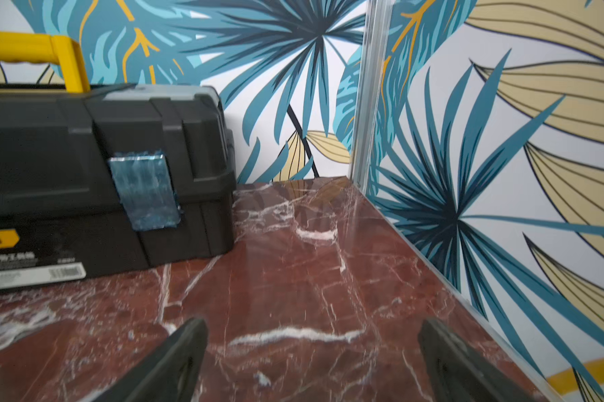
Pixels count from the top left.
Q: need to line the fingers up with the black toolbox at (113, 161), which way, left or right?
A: Left.
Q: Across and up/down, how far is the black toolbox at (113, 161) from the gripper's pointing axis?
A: 18.6 cm left and 2.3 cm up.
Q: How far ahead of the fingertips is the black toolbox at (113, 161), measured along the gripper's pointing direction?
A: About 13.9 cm.
